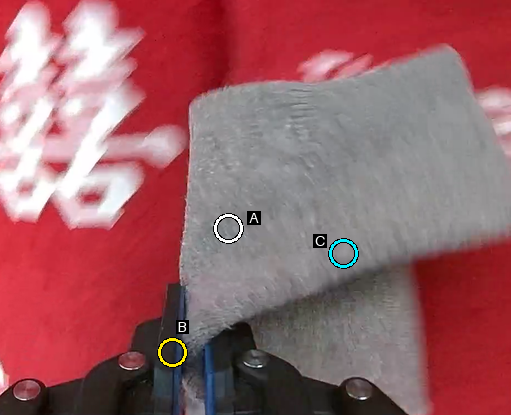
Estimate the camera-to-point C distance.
Around 11.8cm

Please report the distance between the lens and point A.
Around 13.1cm

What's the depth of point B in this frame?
Around 8.8cm

